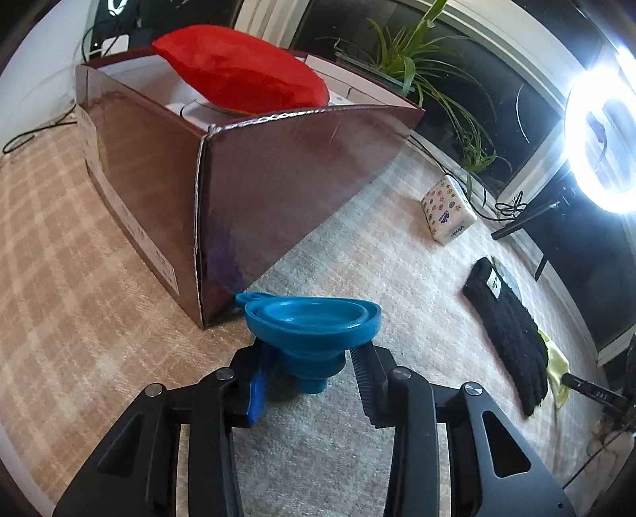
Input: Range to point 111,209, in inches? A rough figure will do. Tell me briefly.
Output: From the lens, point 111,209 is about 5 inches away.
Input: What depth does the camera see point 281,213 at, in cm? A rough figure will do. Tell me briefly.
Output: From the viewpoint of this photo, point 281,213 is 10 centimetres away.
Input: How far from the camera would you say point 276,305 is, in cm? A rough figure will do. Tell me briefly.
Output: The camera is separated from point 276,305 by 11 centimetres.
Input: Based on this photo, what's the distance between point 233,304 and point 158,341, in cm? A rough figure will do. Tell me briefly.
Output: The actual distance between point 233,304 and point 158,341 is close to 5 centimetres.
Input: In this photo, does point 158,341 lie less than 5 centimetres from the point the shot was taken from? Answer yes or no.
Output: no
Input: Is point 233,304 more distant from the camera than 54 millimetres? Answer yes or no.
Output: yes
